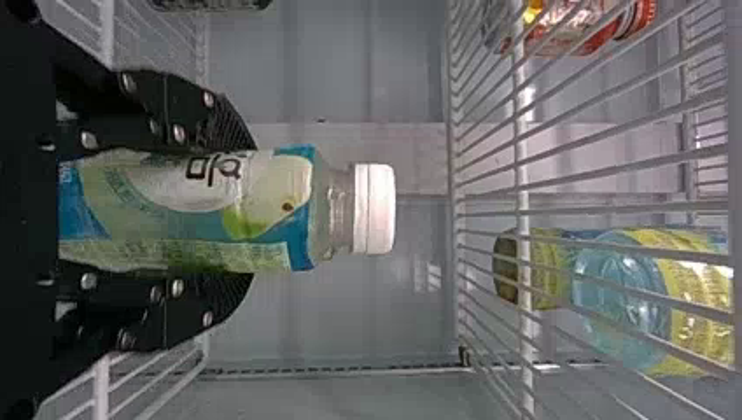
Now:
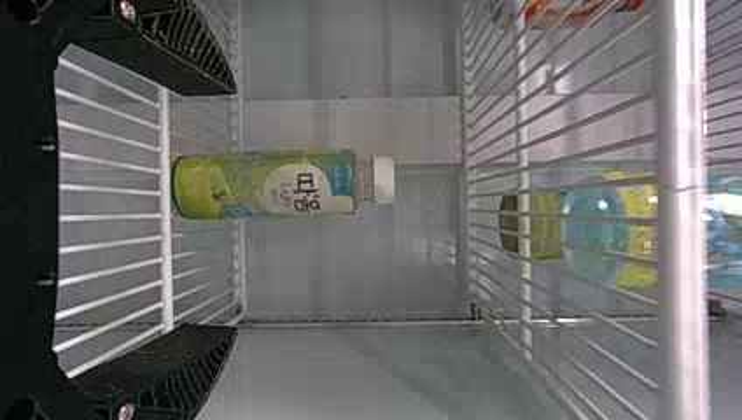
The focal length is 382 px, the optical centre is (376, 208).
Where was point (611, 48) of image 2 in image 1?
[601, 76]
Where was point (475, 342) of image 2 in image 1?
[465, 397]
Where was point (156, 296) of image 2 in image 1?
hidden
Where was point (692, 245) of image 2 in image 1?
out of view
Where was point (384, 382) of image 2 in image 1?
out of view
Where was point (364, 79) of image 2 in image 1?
[345, 102]
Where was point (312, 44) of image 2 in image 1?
[288, 63]
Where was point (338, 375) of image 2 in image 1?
out of view
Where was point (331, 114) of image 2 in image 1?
[308, 139]
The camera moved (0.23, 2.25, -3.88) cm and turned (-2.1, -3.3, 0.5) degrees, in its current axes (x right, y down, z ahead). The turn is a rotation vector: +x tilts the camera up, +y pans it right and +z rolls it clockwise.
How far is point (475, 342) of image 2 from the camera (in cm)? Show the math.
Same point in image 1: (465, 397)
Lens distortion: small
With the camera's turn undone = (465, 397) rotated by (2.1, 3.3, -0.5) degrees = (488, 382)
Disparity in y = 382 − 342 = 40 px
Pixels from centre = 382 − 208 = 174 px
Depth = (focal length × move down − pixels from centre × move ahead) / disparity = (382 × 2.25 − 174 × (-3.88)) / 40 = (859.5 − (-675.12)) / 40 = 1534.62 / 40 = 38.4 cm
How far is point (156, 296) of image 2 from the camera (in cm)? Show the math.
Same point in image 1: hidden, so can't triangulate
Estimated depth ≈ 45.0 cm
